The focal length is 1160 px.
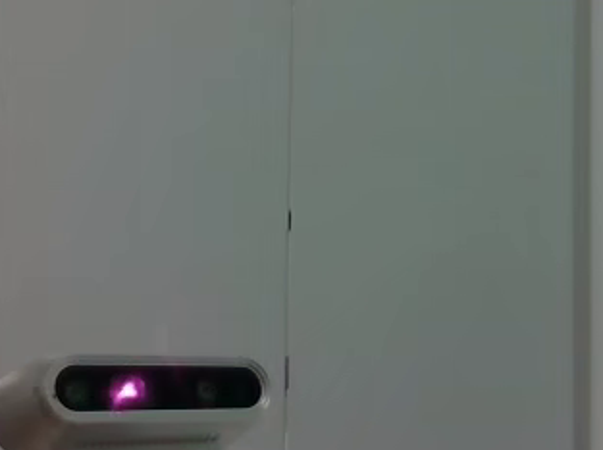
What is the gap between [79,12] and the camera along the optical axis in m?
1.47

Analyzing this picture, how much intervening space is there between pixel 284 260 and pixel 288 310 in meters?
0.06

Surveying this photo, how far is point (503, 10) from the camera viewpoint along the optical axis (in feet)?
4.78

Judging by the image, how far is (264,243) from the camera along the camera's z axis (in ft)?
4.76

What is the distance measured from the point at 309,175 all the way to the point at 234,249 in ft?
0.42

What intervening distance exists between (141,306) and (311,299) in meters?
0.20

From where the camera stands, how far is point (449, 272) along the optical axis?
1442 millimetres

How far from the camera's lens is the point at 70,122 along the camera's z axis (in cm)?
146.4

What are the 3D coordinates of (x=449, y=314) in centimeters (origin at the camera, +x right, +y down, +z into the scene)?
(18.4, 11.2, 143.9)

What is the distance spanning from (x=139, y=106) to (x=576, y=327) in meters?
0.61

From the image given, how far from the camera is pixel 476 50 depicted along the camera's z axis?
57.26 inches

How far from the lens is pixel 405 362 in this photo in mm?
1437

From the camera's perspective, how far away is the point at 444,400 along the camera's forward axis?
1433 mm

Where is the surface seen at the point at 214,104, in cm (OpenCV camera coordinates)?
(-10.6, -14.9, 146.1)

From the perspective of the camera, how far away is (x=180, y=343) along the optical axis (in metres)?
1.44

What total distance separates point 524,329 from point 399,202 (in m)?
0.22

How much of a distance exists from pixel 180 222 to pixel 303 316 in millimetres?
190

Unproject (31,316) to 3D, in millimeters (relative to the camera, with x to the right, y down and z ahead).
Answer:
(-320, 109, 1451)
